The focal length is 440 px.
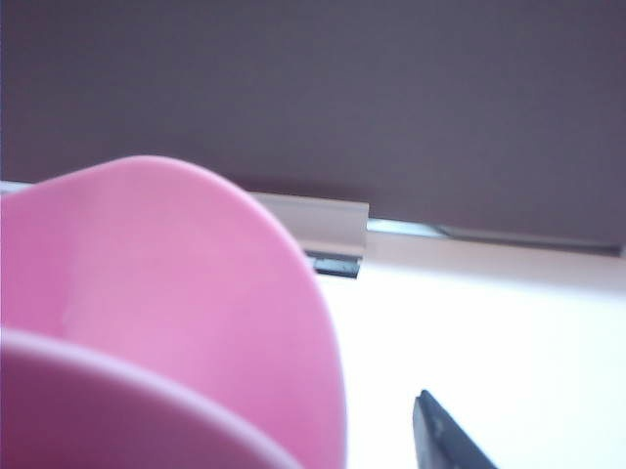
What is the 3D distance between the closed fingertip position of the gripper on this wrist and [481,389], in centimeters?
28.2

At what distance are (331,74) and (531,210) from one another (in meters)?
0.293

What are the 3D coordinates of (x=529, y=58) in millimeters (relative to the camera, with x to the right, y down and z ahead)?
(225, -187, 477)

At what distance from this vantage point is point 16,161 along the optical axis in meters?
0.668

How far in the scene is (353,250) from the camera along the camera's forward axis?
555 mm

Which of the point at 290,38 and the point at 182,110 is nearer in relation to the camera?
the point at 290,38

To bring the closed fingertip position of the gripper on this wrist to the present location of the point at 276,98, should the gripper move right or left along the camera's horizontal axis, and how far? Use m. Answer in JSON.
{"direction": "left", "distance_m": 0.043}

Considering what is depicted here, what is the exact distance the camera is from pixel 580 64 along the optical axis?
47.0cm

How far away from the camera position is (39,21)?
56.8 centimetres

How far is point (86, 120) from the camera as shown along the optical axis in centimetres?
61.3

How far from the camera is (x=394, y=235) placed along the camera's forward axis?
23.66 inches

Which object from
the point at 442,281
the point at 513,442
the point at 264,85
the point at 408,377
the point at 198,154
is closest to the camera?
the point at 513,442

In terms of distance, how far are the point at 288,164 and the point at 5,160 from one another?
441mm

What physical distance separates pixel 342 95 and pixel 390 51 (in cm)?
7.2

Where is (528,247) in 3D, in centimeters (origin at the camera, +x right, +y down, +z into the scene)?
(27.1, 1.9, 57.7)

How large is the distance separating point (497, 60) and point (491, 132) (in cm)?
7.8

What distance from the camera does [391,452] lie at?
0.911 ft

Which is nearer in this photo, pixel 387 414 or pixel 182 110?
pixel 387 414

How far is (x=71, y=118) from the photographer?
2.023 feet

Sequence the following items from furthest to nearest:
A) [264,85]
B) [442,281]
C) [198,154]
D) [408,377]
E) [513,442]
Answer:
[198,154]
[264,85]
[442,281]
[408,377]
[513,442]

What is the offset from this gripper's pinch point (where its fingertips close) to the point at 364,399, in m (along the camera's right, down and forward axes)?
(0.042, 0.082, 0.223)

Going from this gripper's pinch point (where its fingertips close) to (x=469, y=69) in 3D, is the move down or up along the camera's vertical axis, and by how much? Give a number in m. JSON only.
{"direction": "up", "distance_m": 0.217}

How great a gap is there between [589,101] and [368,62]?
0.243m

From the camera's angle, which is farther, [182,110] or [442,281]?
[182,110]

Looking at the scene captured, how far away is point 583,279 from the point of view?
49.8cm

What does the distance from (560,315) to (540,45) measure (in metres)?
0.280

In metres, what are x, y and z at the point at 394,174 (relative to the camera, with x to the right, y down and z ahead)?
(0.096, -0.074, 0.559)
